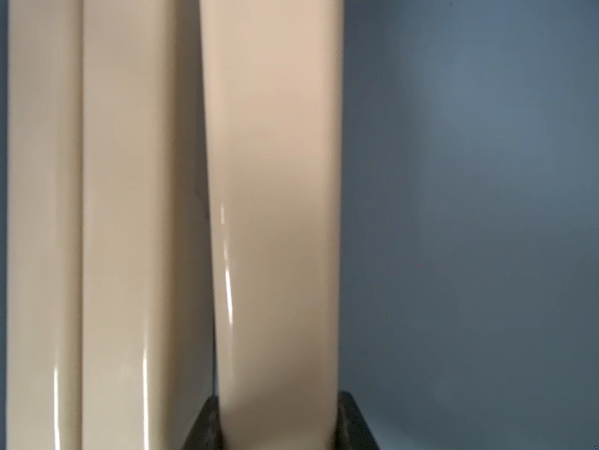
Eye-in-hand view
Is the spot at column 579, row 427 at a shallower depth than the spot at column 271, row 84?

No

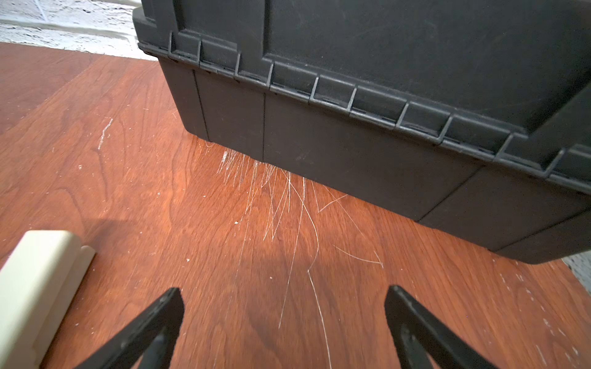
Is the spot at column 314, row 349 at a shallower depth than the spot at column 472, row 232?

Yes

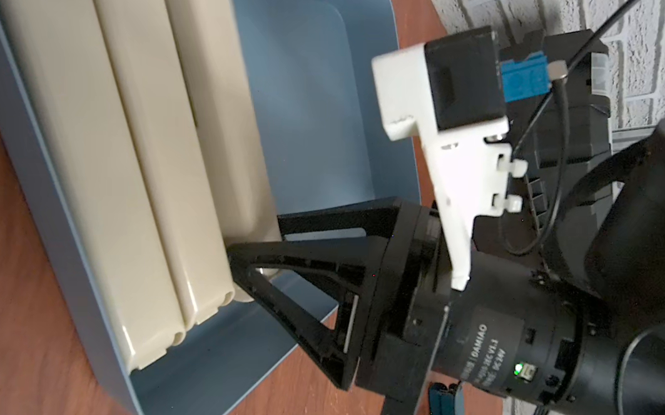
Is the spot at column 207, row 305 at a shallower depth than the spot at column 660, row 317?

No

